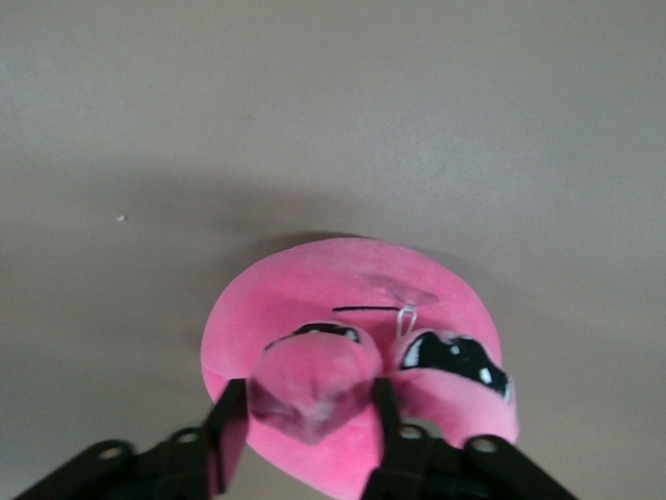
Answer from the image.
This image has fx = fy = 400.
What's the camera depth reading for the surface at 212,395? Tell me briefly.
23.6 centimeters.
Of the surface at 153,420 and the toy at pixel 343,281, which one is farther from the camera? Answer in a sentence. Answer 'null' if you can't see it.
My answer is the surface at 153,420.
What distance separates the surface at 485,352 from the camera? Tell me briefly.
Maybe 17.6 centimeters.
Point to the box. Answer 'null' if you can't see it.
null
